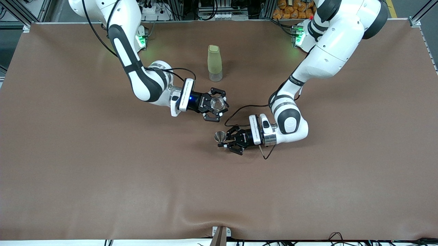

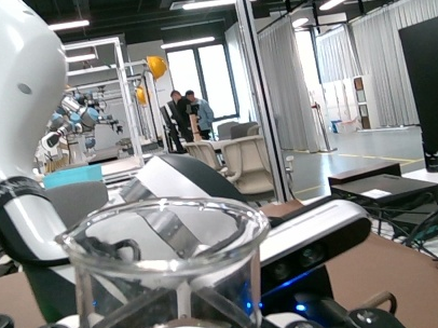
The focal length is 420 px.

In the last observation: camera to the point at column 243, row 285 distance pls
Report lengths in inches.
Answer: 4.3
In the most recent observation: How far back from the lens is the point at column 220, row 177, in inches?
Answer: 10.8
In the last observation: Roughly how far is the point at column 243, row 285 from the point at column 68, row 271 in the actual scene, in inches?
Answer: 8.9
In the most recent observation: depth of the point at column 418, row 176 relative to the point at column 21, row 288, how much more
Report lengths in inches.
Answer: 12.9
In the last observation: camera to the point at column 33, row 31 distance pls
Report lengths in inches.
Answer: 15.8
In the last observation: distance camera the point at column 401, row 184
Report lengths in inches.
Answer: 44.7
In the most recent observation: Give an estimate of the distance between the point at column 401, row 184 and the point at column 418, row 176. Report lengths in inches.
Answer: 12.3
